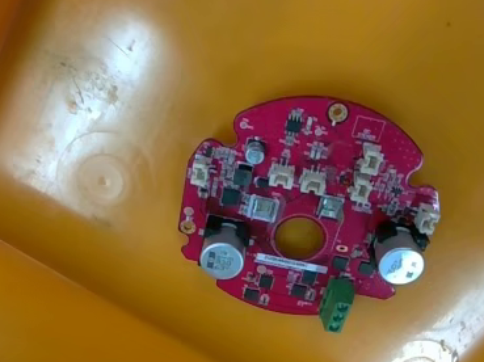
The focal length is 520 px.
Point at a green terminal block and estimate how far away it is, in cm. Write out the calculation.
Position in the image: (336, 302)
Edges: (326, 330), (345, 278)
Size in pixels = sqrt((345 - 326)**2 + (330 - 278)**2) = 55 px
Real size ~ 2.1 cm
Depth = focal length * real size / size in pixels = 520 * 2.1 / 55 = 19.9 cm
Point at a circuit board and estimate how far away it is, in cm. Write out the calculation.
Position in the image: (349, 171)
Edges: (185, 187), (434, 224)
Size in pixels = sqrt((434 - 185)**2 + (224 - 187)**2) = 252 px
Real size ~ 8.9 cm
Depth = focal length * real size / size in pixels = 520 * 8.9 / 252 = 18.4 cm
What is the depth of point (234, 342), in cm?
22.7
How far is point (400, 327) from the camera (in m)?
0.218
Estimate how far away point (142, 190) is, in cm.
20.2
